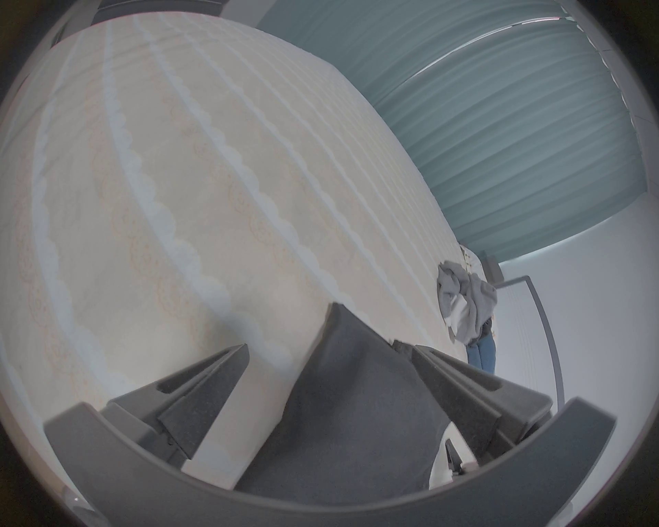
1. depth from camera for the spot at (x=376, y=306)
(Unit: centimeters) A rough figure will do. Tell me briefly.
The distance between the lens and the spot at (x=376, y=306) is 20 centimeters.
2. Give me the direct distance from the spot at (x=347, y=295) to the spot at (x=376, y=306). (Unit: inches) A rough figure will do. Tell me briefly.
The distance from the spot at (x=347, y=295) to the spot at (x=376, y=306) is 2 inches.
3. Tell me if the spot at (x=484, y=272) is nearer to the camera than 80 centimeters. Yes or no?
no
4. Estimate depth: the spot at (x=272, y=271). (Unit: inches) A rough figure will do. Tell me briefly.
The spot at (x=272, y=271) is at a depth of 5 inches.
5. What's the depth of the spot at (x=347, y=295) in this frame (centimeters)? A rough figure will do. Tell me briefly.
The spot at (x=347, y=295) lies at roughly 17 centimeters from the camera.
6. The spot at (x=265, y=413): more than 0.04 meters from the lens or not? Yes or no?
yes
